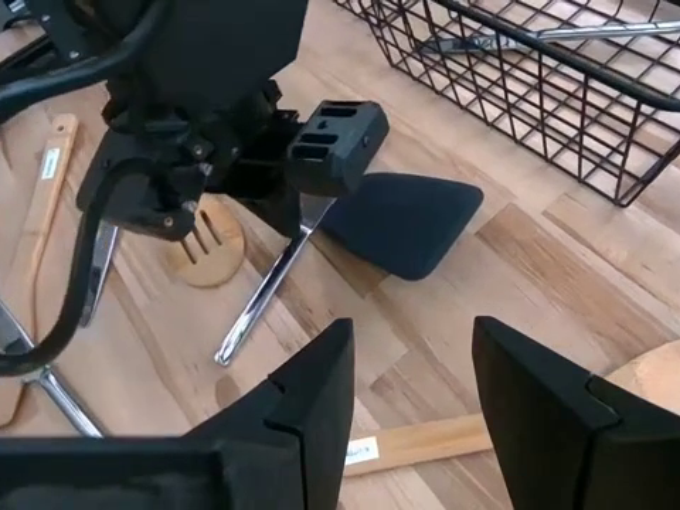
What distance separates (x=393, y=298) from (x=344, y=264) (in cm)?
4.5

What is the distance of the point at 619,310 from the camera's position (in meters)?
0.266

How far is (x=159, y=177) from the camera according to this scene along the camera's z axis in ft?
0.704

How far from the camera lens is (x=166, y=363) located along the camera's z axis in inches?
13.25

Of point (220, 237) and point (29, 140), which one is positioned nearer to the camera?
point (220, 237)

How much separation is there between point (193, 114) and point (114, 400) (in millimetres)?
234

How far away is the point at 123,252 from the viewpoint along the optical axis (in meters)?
0.397

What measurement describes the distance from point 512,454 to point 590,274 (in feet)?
0.783

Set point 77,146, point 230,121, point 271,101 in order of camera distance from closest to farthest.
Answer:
1. point 230,121
2. point 271,101
3. point 77,146

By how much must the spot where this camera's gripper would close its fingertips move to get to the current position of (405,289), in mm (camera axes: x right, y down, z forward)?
(25, 5, 203)

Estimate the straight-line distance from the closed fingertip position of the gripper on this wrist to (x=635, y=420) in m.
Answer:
0.054

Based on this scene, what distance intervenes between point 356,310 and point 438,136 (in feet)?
0.517

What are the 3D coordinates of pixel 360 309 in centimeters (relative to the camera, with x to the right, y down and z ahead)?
(1.5, 3.7, 31.4)

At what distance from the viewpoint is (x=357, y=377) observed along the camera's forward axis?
11.52 inches

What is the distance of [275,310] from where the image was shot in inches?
13.07

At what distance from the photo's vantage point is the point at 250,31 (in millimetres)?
170

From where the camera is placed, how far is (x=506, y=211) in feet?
1.041

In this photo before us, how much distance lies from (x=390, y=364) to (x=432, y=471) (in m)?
0.066

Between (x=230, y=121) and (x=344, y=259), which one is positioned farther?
(x=344, y=259)

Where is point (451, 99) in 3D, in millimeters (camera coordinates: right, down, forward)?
(93, -130, 378)

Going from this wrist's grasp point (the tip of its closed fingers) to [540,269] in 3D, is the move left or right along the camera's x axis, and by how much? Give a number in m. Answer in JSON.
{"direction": "right", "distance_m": 0.111}

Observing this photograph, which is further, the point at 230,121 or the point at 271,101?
the point at 271,101

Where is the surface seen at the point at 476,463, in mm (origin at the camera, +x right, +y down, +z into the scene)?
(76, 116, 250)

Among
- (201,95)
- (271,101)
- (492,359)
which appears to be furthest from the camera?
(271,101)

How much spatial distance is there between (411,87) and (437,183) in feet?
0.388

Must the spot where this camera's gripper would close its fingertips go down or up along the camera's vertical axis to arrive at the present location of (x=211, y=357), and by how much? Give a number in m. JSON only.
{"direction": "down", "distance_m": 0.053}

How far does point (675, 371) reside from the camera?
236 mm
